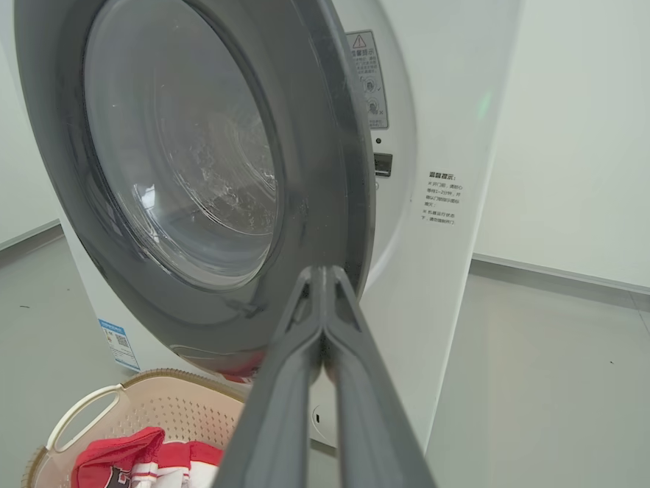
Q: Kindly provide the distance between pixel (500,228) and pixel (558,269).
a. 9.7cm
b. 17.6cm
A: b. 17.6cm
Q: Kindly provide the distance between pixel (609,139) and pixel (205,222).
a. 263.4cm
b. 80.9cm
c. 146.0cm
A: b. 80.9cm
Q: Kindly provide the distance between pixel (394,366) and pixel (15,224).
a. 109.3cm
b. 50.2cm
A: a. 109.3cm
Q: the depth at pixel (558,269)?
a. 31.7cm
b. 92.8cm
c. 18.5cm
d. 54.2cm
A: b. 92.8cm
Q: For this photo, is pixel (609,139) or pixel (394,366) closer to the camera?
a. pixel (394,366)
b. pixel (609,139)
A: a. pixel (394,366)
Q: How far back from the lens is pixel (500,228)?
a. 140.6cm
b. 92.7cm
A: b. 92.7cm
